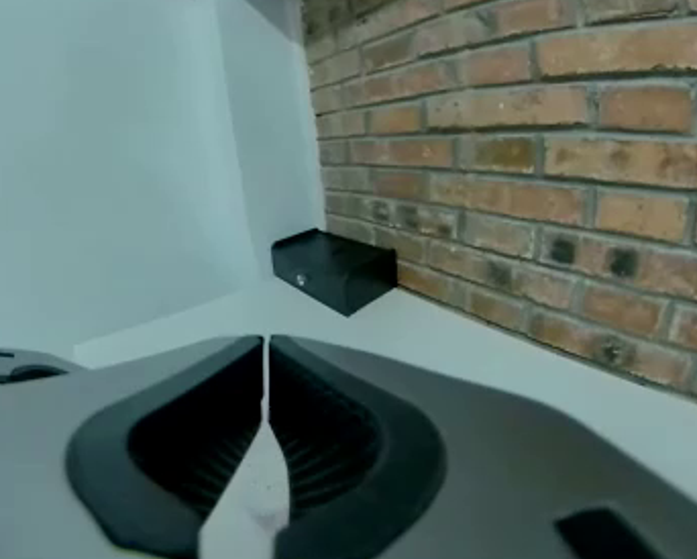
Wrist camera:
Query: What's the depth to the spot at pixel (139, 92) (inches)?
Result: 19.2 inches
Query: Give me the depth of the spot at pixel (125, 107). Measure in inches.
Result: 18.9 inches
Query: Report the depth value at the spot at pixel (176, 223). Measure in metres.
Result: 0.655 metres
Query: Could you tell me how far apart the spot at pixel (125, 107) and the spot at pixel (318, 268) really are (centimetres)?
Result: 55.5 centimetres
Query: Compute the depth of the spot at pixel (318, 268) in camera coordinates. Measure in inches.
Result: 22.8 inches
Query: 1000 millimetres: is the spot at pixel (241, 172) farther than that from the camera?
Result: no
